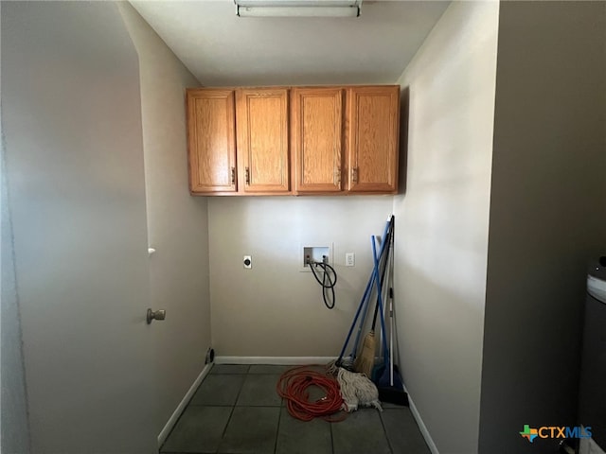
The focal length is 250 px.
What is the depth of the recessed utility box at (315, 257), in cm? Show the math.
Edge pixels: (302, 258), (332, 258)
True size ≈ 28.1 cm
Apparent size = 332 - 302 = 30 px
Depth = focal length * true size / apparent size = 250 * 28.1 / 30 = 234.2 cm
